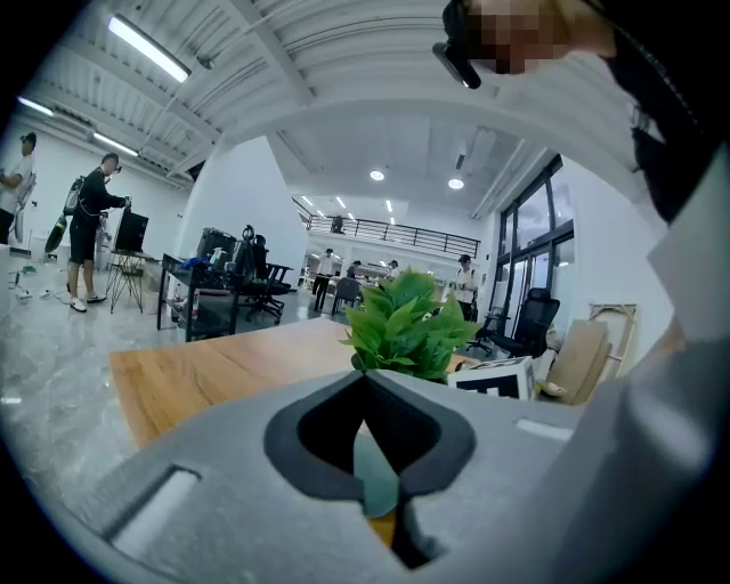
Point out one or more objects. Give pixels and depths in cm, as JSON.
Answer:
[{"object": "railed mezzanine", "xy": [399, 237], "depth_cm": 636.8}]

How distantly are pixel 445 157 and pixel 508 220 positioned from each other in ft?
10.136

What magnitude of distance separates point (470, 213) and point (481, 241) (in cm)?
120.8

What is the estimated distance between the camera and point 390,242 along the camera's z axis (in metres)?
6.296

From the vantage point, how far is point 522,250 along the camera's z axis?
11.590ft

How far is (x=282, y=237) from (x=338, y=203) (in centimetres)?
348.7

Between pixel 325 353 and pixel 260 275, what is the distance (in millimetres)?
2332

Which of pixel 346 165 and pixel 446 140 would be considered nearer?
pixel 446 140

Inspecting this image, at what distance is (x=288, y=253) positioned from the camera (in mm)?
4784

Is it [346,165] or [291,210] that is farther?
[346,165]

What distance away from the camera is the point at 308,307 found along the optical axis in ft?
12.254

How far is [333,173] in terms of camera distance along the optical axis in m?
5.956

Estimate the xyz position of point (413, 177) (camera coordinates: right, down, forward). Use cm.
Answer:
(169.8, -396.4, 535.9)

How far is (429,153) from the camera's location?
4208 mm

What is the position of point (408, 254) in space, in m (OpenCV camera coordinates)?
(1.631, -1.284, 6.291)

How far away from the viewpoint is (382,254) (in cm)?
649.7

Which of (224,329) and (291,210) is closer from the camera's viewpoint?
(224,329)

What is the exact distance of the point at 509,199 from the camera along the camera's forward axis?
417.8 cm
